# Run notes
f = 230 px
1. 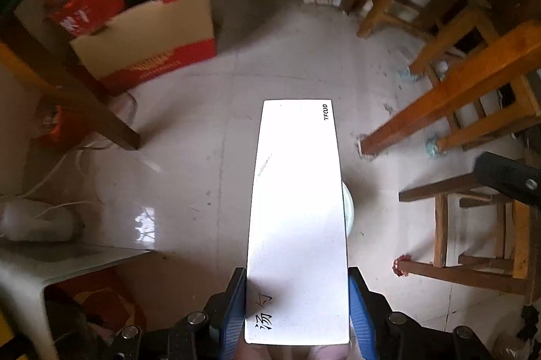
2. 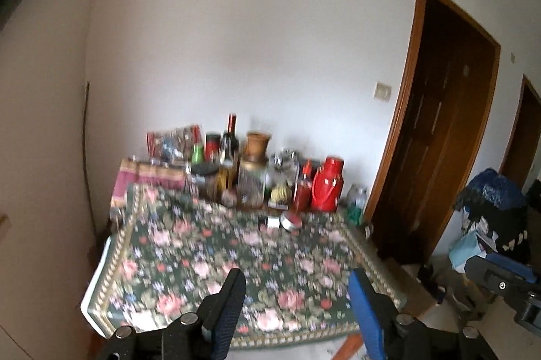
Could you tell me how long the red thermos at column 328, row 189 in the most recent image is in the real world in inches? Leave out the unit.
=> 7.6
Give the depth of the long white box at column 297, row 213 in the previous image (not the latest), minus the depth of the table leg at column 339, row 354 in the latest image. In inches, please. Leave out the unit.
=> -24.3
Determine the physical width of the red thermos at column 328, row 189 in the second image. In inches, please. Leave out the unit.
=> 4.2
